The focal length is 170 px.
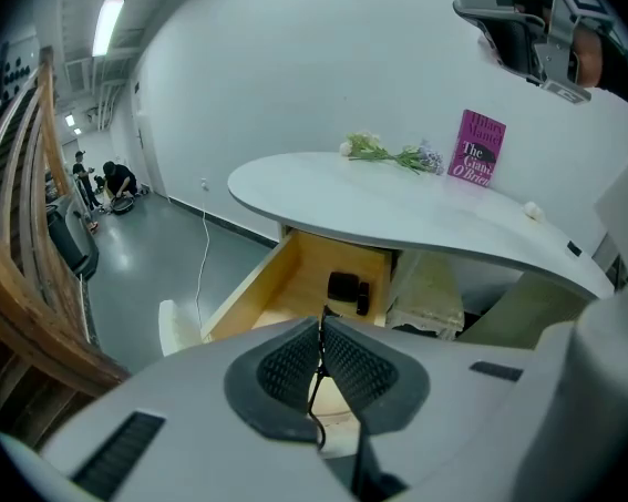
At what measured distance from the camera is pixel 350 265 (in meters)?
0.376

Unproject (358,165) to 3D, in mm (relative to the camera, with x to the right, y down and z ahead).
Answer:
(117, -223, 395)

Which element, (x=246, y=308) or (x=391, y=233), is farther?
(x=246, y=308)

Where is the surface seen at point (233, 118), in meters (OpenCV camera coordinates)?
(-0.501, -0.802, 0.778)

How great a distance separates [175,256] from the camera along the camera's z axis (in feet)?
3.876

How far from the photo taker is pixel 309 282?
0.392 m

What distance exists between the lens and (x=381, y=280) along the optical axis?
0.946 ft

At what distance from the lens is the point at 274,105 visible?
642 mm

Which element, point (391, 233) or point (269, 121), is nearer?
point (391, 233)

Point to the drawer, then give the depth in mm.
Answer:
(253, 284), 272 mm

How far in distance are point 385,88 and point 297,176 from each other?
0.561 metres

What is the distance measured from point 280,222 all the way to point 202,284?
114.5 cm

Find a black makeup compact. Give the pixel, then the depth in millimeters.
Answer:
(347,286), 364 millimeters

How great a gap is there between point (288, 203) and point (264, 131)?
2.763 feet

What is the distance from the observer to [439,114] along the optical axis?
1.283 ft

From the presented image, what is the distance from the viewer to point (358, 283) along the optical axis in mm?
372

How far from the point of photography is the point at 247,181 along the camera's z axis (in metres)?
0.265

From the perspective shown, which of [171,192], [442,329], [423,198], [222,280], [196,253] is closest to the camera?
[423,198]

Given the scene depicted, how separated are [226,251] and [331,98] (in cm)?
123.5
